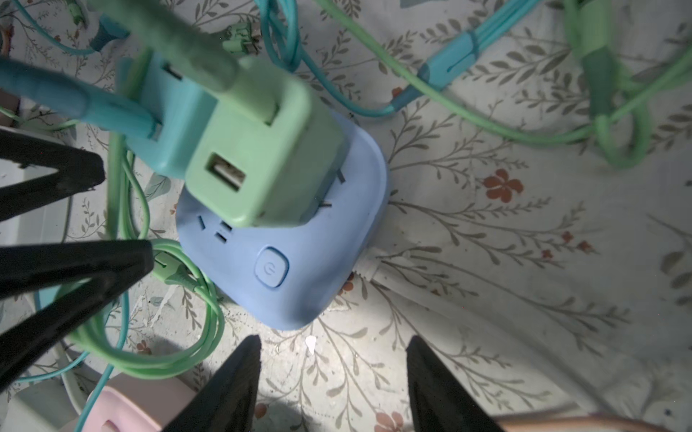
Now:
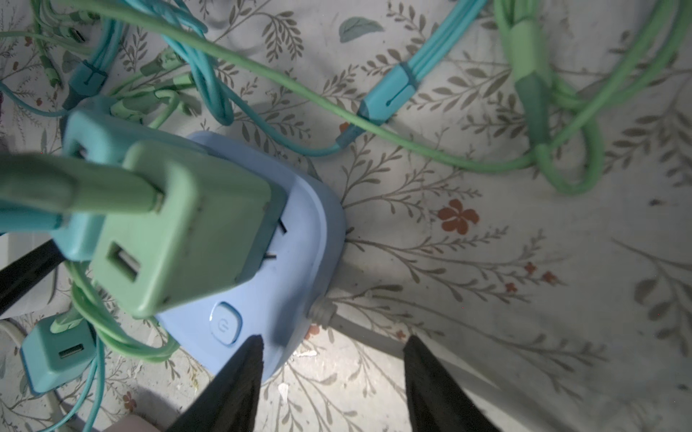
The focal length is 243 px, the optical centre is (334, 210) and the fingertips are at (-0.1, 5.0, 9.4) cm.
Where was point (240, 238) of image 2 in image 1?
[315, 175]
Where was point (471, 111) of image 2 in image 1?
[527, 86]
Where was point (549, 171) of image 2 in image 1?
[604, 142]
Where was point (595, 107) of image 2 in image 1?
[654, 88]
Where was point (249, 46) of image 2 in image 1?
[302, 3]
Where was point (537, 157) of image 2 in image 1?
[596, 127]
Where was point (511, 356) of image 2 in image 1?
[540, 316]
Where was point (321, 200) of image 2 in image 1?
[382, 153]
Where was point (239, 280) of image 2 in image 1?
[301, 220]
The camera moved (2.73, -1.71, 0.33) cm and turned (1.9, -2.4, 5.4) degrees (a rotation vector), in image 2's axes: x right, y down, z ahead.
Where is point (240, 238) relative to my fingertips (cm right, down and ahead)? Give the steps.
Match in image 1: (315, 175)
Lens distortion: small
Corrected for the turn = (315, 175) rotated by (-1.9, 2.4, -5.4) degrees = (322, 185)
Parallax in x = 322 - 240 = 82 px
Pixels from centre = 322 - 334 = -12 px
Depth = (focal length × move right - pixels from centre × move ahead) / parallax = (243 × 2.73 - (-12) × 0.33) / 82 = (663.39 - (-3.96)) / 82 = 667.35 / 82 = 8.1 cm
Right of the camera = (x - centre x) × depth / focal length = (240 - 334) × 8.1 / 243 = -3.1 cm
Down from the camera = (y - centre y) × depth / focal length = (238 - 210) × 8.1 / 243 = 0.9 cm
From the fingertips = (right, down, depth) - fingertips = (-3.1, 0.9, 8.1) - (-0.1, 5.0, 9.4) = (-3.0, -4.1, -1.3) cm
Between the fingers? no
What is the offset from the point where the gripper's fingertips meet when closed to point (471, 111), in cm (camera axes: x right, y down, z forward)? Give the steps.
Match in image 1: (527, 86)
Lens distortion: small
Corrected for the turn = (527, 86) rotated by (-1.9, 2.4, -5.4) degrees = (528, 74)
Parallax in x = 528 - 471 = 57 px
Pixels from centre = 528 - 334 = 194 px
Depth = (focal length × move right - pixels from centre × move ahead) / parallax = (243 × 2.73 - 194 × 0.33) / 57 = (663.39 - 64.02) / 57 = 599.37 / 57 = 10.5 cm
Right of the camera ≈ 6.0 cm
Down from the camera ≈ -4.0 cm
From the fingertips = (right, down, depth) - fingertips = (6.0, -4.0, 10.5) - (-0.1, 5.0, 9.4) = (6.1, -9.0, 1.1) cm
Between the fingers? no
